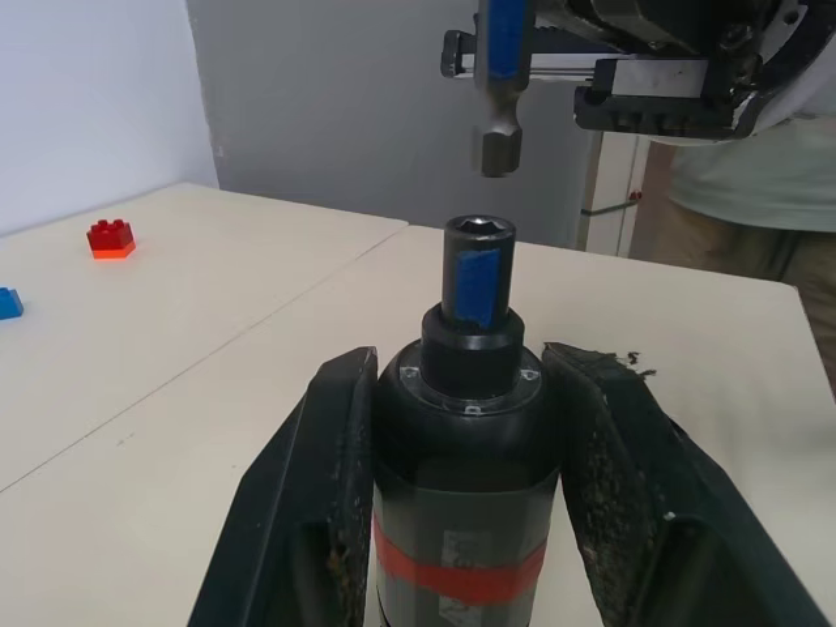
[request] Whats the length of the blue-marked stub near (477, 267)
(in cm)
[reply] Roughly 1.1 centimetres.
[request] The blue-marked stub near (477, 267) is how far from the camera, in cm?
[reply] Roughly 7.4 centimetres.
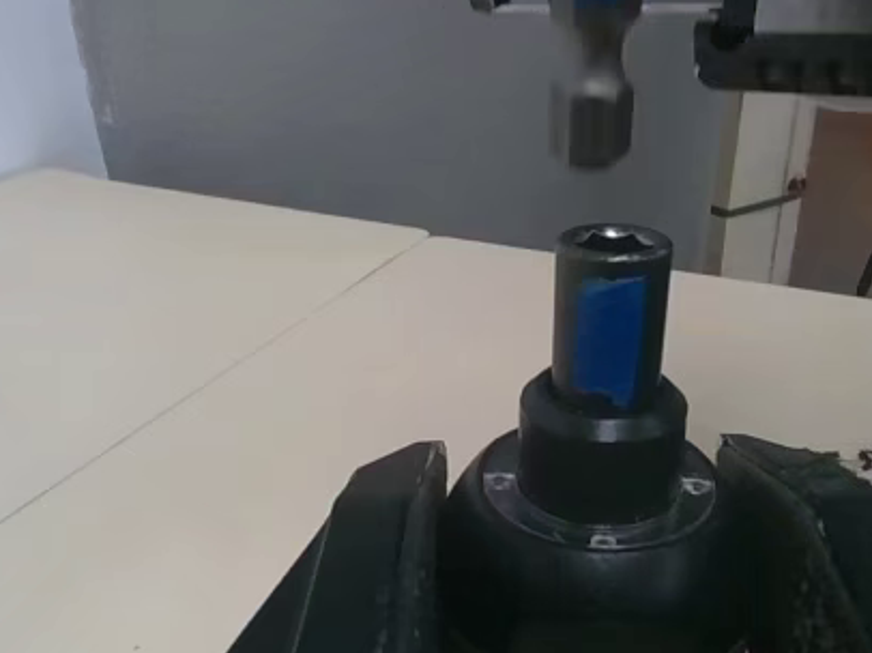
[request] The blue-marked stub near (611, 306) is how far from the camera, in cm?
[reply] Roughly 7.4 centimetres.
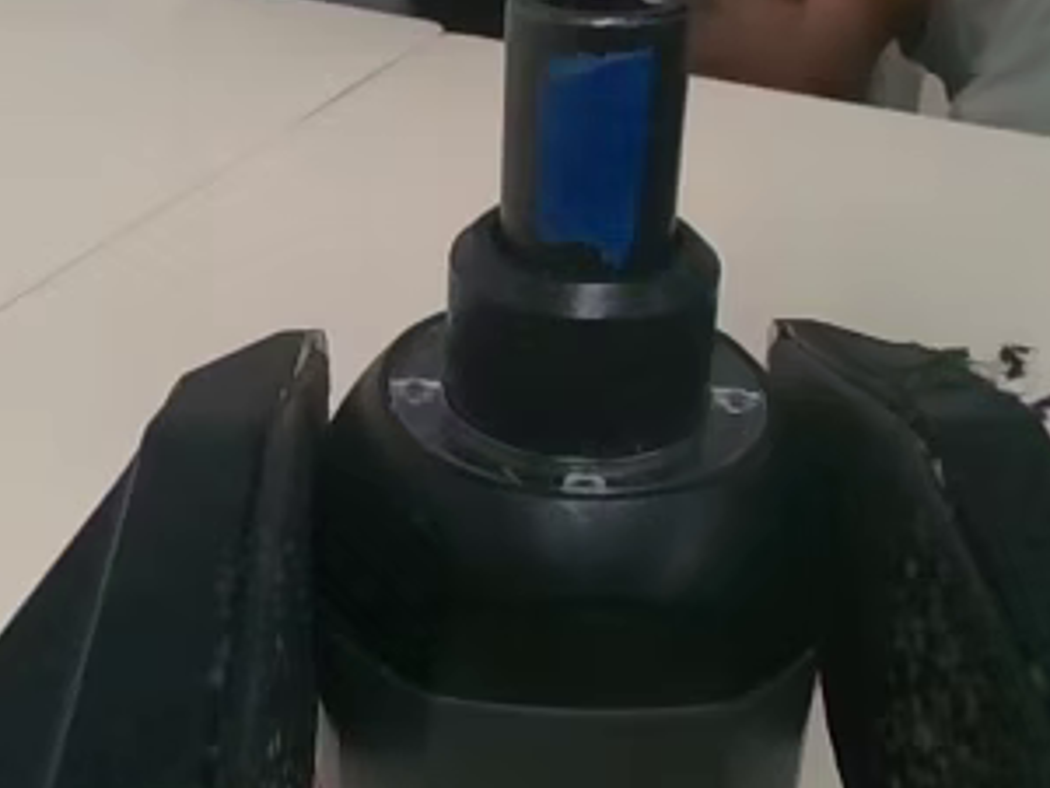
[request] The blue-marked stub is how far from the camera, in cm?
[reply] Roughly 7.5 centimetres.
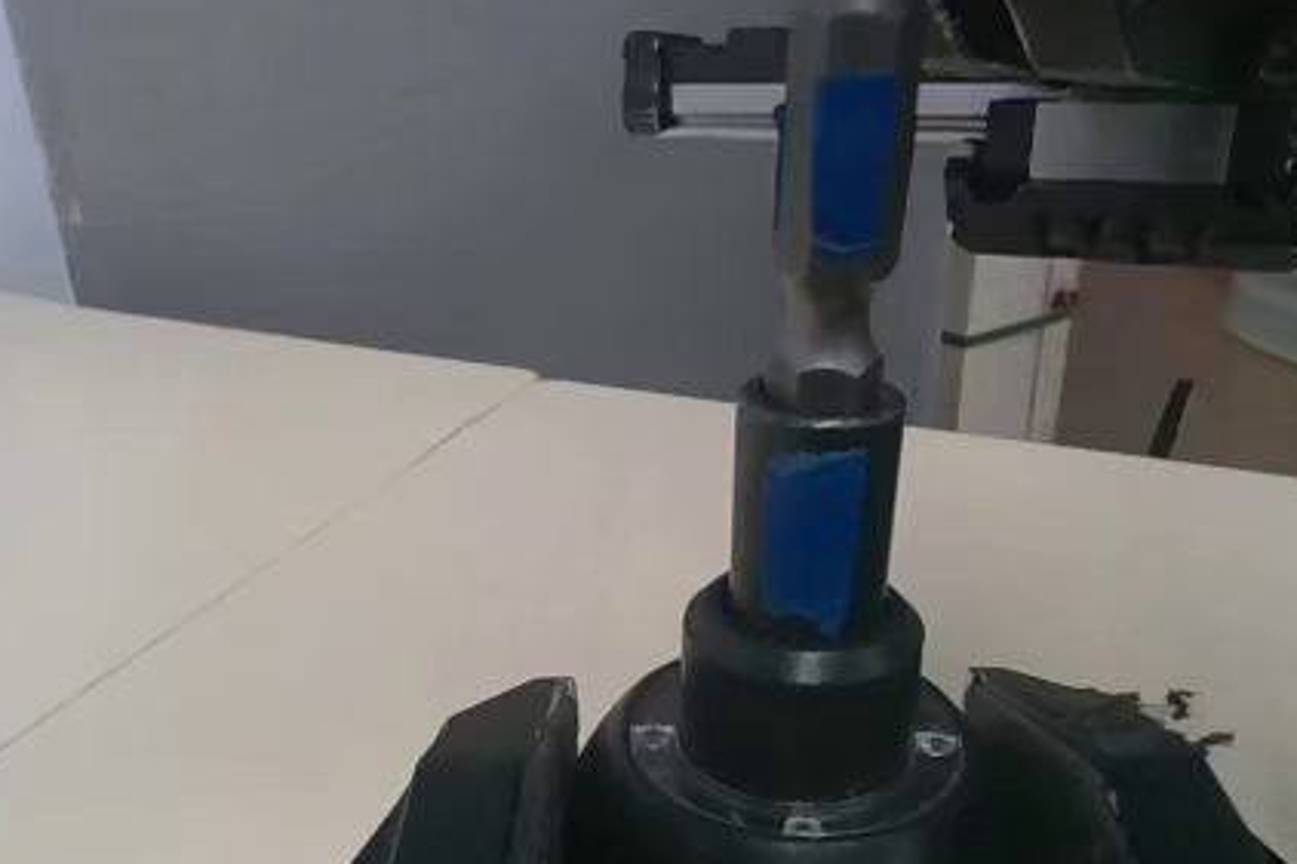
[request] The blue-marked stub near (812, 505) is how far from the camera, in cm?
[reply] Roughly 7.4 centimetres.
